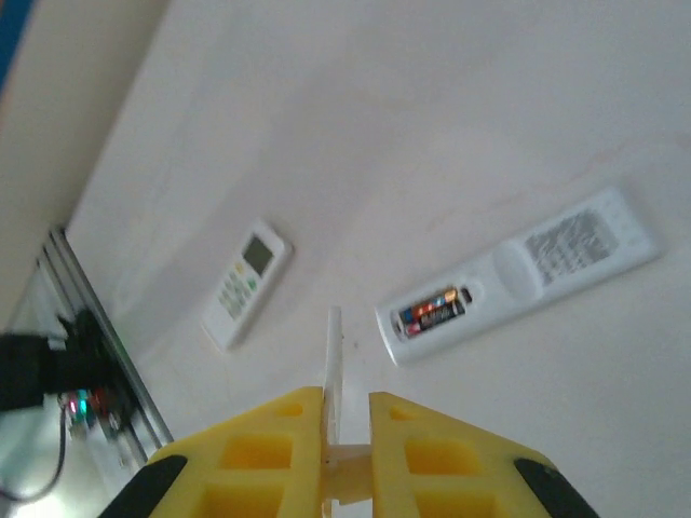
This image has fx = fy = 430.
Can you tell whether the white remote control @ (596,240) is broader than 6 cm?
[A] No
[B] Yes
[A] No
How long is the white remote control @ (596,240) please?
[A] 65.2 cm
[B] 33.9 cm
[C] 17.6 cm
[C] 17.6 cm
